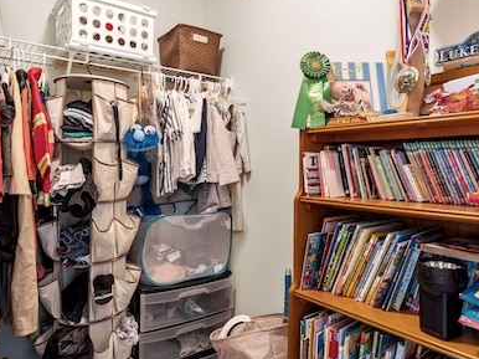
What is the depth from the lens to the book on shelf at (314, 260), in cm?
136.9
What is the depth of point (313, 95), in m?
1.373
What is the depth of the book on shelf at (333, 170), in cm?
135.7
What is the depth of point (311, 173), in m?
1.381
